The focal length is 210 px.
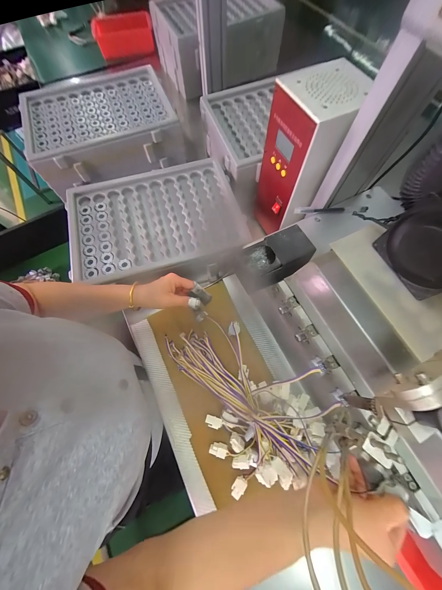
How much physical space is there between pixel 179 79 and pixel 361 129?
897mm

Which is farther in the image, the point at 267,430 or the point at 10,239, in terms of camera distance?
the point at 10,239

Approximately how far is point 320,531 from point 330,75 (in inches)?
24.20

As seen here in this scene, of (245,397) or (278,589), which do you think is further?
(278,589)

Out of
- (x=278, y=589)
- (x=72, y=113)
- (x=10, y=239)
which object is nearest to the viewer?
(x=278, y=589)

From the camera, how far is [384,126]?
300 mm

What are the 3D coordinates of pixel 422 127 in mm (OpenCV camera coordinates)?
(318, -265, 334)

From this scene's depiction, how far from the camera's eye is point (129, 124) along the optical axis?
1.916 feet

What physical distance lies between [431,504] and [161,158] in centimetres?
85.8

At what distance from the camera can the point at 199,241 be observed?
0.492m

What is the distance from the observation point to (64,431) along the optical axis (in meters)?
0.192

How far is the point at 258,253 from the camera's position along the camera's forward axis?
352 mm

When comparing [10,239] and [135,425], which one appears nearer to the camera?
[135,425]

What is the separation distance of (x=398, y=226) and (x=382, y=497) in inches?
11.47

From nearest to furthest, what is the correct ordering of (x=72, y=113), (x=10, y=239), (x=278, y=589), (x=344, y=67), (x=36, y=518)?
(x=36, y=518) → (x=344, y=67) → (x=278, y=589) → (x=72, y=113) → (x=10, y=239)

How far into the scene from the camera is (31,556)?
144 millimetres

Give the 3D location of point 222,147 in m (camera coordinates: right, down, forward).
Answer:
(0.004, -0.391, 0.561)

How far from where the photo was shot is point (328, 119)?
296mm

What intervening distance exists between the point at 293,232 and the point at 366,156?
7.01 inches

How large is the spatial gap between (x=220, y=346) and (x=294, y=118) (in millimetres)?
415

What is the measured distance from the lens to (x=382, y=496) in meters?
0.216

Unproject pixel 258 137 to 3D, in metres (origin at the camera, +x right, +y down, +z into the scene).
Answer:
(0.103, -0.427, 0.575)

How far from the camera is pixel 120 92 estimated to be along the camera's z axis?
0.640 meters
